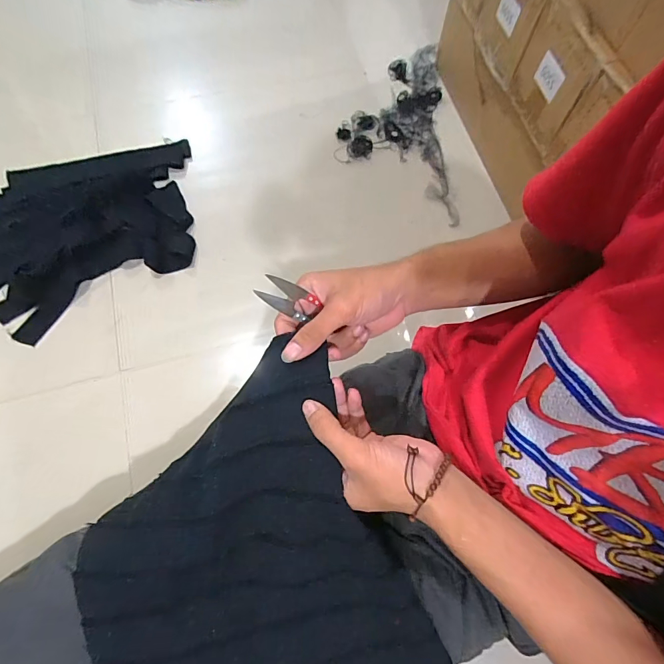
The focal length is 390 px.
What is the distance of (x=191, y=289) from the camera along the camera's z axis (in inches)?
27.26

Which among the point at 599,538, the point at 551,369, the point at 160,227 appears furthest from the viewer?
the point at 160,227

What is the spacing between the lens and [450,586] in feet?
1.310

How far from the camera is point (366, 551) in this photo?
0.400 m

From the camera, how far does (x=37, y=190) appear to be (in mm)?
761

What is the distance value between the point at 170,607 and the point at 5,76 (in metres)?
1.455

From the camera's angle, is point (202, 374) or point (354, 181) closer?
point (202, 374)

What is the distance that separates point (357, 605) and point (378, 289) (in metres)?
0.322

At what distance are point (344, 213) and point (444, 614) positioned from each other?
0.659 metres

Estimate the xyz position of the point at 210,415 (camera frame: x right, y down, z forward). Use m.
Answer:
(-0.193, 0.133, 0.616)

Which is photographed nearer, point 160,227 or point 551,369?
point 551,369

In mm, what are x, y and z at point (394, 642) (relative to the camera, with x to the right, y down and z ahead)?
(65, 322, 392)

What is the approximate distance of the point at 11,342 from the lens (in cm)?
64.1

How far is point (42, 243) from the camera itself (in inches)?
27.25

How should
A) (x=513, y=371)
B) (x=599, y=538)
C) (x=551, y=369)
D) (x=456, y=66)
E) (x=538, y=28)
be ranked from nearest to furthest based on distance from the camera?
(x=551, y=369), (x=599, y=538), (x=513, y=371), (x=538, y=28), (x=456, y=66)

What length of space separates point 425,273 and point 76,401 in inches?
22.29

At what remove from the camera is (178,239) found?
2.383 ft

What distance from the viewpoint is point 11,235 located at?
71.1 cm

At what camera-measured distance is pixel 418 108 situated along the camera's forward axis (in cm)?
85.1

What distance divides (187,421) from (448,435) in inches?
15.73

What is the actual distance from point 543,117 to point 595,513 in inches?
21.74

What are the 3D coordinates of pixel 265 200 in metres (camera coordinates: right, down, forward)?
(-0.130, -0.253, 0.775)

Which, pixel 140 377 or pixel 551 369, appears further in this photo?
pixel 140 377
